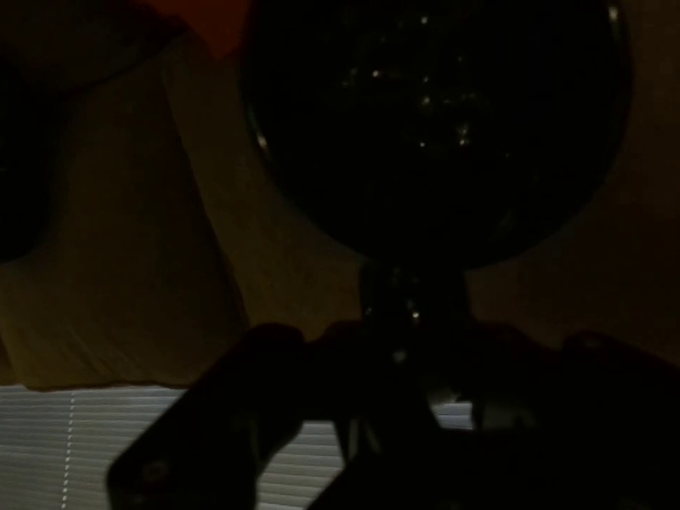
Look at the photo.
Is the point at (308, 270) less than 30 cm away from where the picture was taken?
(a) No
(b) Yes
a

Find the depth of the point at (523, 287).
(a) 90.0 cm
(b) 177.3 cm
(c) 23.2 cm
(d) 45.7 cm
d

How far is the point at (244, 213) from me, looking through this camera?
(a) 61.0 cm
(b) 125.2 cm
a

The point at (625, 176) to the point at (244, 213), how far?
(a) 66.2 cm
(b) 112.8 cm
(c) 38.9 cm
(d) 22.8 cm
c

